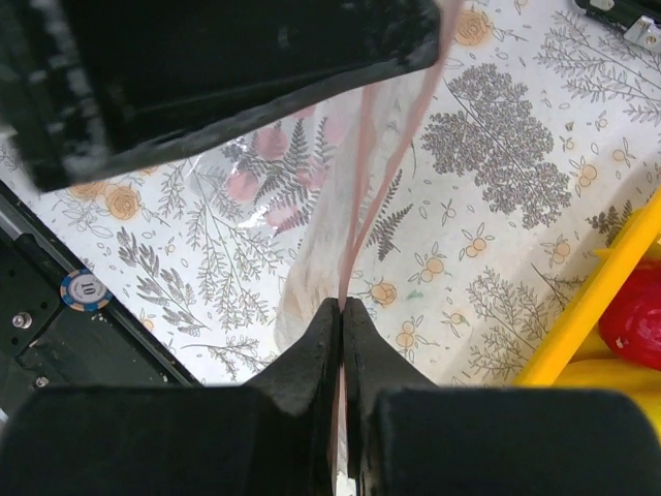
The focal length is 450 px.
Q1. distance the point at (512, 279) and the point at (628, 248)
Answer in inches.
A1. Roughly 3.3 inches in a straight line.

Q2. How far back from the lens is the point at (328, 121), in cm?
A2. 35.1 centimetres.

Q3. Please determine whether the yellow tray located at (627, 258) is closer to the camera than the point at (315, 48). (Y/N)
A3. N

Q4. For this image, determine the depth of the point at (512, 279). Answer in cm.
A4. The camera is 32.9 centimetres from the point at (512, 279).

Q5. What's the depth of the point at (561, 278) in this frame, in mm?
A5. 324 millimetres, roughly.

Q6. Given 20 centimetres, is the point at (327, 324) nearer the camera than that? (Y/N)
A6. Y

